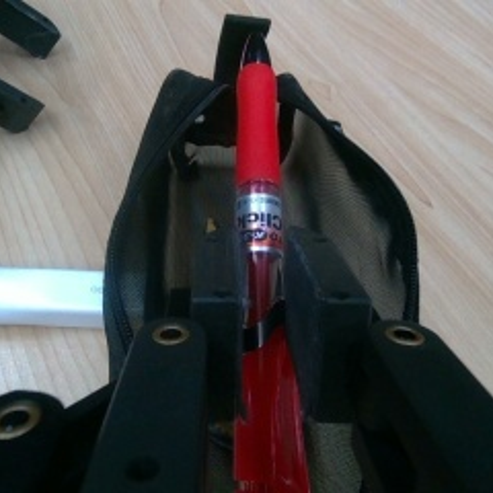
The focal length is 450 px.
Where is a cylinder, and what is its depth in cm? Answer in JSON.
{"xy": [13, 296], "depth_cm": 17.7}
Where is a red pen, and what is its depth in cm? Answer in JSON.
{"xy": [259, 175], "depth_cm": 14.1}
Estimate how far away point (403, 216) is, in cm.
12.8
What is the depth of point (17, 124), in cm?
23.9
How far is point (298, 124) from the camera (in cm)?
20.5
